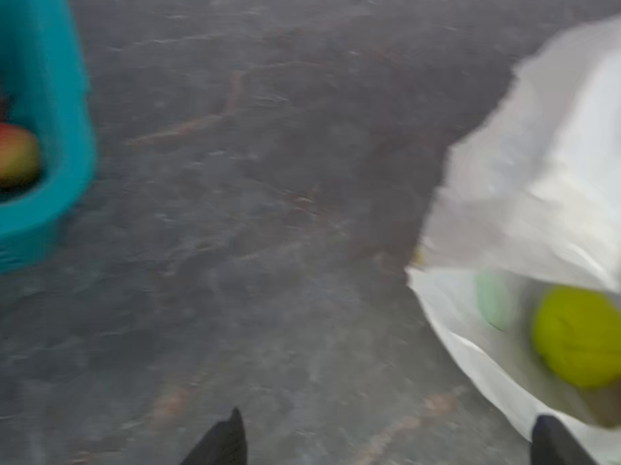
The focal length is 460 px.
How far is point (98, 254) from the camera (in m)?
0.284
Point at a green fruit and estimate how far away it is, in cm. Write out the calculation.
Position in the image: (588, 341)
Edge pixels: (571, 383), (620, 312)
Apparent size = sqrt((620 - 571)^2 + (383 - 312)^2) = 86 px
Physical size: about 5.6 cm
Distance = focal length * physical size / apparent size = 460 * 5.6 / 86 = 30.0 cm
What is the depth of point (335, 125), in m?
0.390
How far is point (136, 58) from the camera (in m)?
0.362
